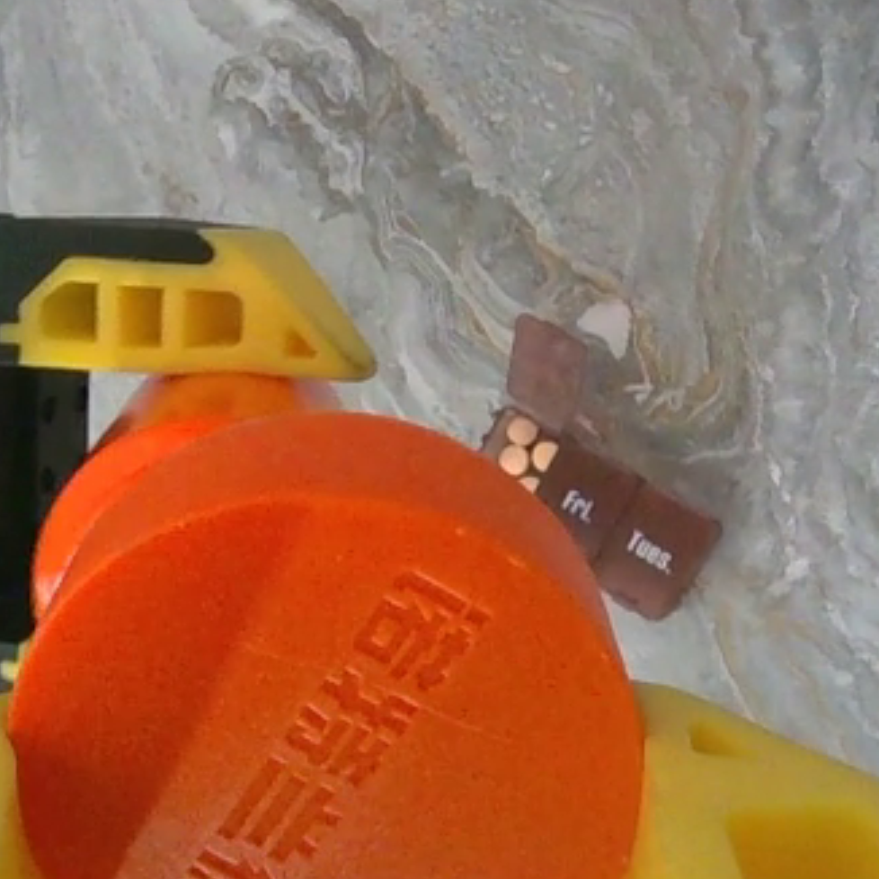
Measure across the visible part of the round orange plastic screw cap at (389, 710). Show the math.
True size: about 4.7 cm
Edge pixels: (12, 710), (634, 710)
Apparent size = 634 - 12 = 622 px
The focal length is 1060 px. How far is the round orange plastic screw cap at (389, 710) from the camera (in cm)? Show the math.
Depth = focal length * true size / apparent size = 1060 * 4.7 / 622 = 8.0 cm
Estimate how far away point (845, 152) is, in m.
0.352
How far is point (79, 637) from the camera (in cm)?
7.9
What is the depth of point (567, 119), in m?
0.405
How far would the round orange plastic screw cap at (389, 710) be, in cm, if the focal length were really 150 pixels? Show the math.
Depth = focal length * true size / apparent size = 150 * 4.7 / 622 = 1.1 cm
